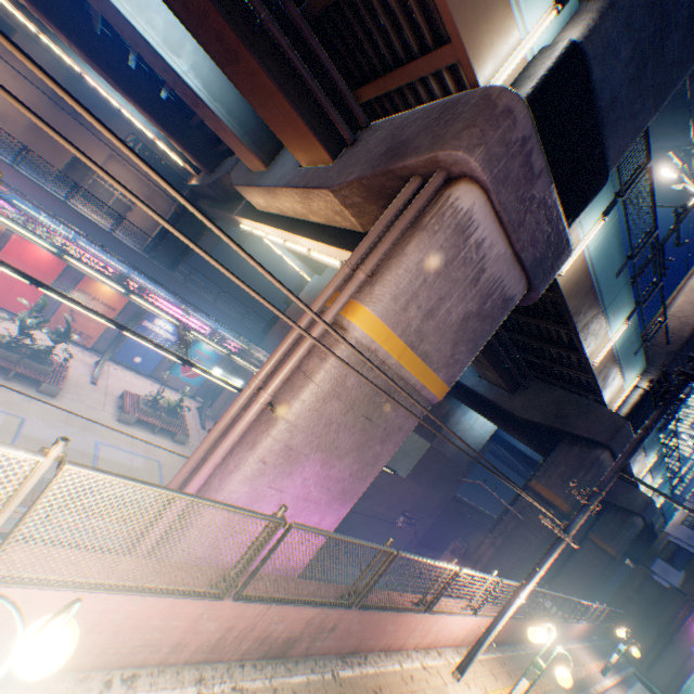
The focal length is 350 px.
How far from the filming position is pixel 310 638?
217 inches

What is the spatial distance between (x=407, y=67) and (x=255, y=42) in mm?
3142

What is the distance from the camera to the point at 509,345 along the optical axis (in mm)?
14805

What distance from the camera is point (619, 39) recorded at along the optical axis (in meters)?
6.21

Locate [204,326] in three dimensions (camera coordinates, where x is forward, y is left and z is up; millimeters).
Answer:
(25703, 10562, 1486)

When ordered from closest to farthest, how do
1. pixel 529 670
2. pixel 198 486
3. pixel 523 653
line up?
pixel 198 486
pixel 529 670
pixel 523 653

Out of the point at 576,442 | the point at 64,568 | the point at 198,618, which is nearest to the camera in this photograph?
the point at 64,568

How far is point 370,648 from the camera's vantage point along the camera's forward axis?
6.72 meters

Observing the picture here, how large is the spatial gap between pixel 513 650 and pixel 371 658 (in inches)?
326

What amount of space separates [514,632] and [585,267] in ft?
39.6

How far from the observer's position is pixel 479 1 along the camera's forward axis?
5414 millimetres

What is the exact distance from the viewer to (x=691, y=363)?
819cm

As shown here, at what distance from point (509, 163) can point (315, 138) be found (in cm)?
463

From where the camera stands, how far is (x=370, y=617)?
6.24 m

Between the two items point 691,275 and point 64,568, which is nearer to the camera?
point 64,568

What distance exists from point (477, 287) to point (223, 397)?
82.4ft

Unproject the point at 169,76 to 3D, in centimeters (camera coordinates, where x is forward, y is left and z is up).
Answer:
(1146, 586, 894)

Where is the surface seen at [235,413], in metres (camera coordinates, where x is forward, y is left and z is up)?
(6.29, 2.01, -1.21)

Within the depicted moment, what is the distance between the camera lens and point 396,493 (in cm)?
2497

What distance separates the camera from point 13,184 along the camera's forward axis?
59.7 feet

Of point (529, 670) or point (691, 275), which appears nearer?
point (529, 670)

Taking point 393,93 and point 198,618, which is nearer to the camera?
point 198,618

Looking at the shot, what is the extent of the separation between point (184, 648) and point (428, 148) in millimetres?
8032
